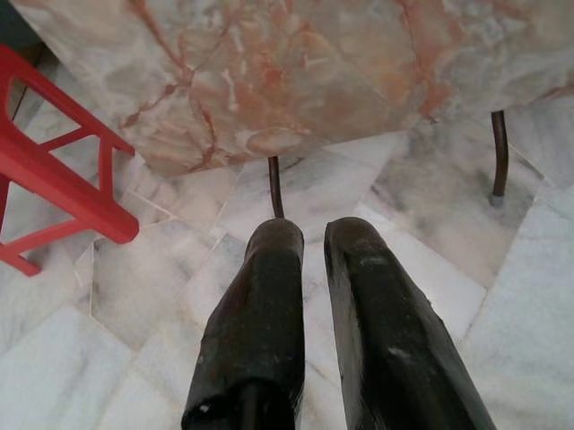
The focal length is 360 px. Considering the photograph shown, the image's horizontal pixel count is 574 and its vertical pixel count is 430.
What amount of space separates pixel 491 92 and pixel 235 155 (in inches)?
17.44

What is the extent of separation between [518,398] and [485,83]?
21.01 inches

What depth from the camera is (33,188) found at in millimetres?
754

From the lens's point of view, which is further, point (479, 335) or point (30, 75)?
point (30, 75)

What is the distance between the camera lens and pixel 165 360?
0.787 metres

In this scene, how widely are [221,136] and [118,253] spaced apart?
1.722 ft

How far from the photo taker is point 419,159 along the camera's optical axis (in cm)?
87.9

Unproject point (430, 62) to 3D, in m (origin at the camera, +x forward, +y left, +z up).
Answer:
(0.522, -0.211, 0.212)

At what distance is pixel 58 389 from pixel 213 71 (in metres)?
0.793

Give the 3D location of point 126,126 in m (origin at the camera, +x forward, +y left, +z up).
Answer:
(0.588, 0.259, 0.133)

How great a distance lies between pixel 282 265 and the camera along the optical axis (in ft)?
0.229

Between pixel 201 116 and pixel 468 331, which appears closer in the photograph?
pixel 201 116

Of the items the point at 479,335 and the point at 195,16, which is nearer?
the point at 195,16

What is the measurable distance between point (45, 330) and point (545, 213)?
119.0 centimetres

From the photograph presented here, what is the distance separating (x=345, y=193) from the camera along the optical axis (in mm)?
876

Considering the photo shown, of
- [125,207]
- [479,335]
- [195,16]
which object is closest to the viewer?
[195,16]

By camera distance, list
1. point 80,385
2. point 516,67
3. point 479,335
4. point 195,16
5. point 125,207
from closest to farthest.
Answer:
1. point 195,16
2. point 516,67
3. point 479,335
4. point 80,385
5. point 125,207

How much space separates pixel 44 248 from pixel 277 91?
0.866 meters

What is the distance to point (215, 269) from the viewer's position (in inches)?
33.92

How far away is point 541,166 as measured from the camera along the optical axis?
2.649ft

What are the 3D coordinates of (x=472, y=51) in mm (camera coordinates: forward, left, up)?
(511, -267, 223)

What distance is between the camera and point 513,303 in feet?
2.251

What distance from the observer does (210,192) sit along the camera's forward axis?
974 mm
